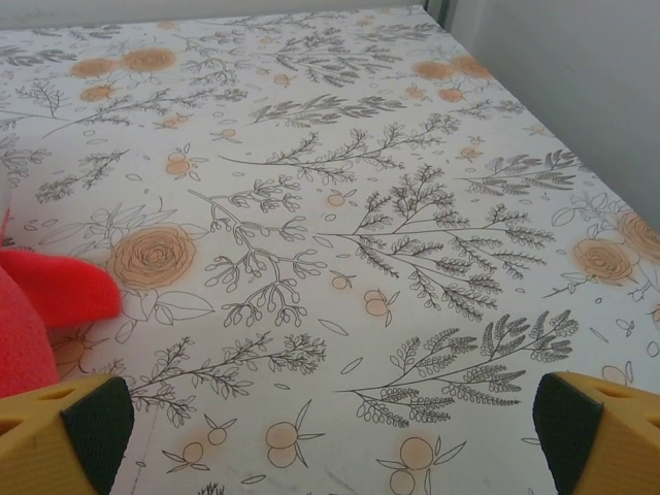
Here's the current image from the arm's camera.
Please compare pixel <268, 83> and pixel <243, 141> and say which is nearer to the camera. pixel <243, 141>
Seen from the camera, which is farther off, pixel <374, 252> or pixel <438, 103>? pixel <438, 103>
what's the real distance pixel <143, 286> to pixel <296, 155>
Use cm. 11.7
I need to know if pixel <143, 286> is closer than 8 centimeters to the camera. no
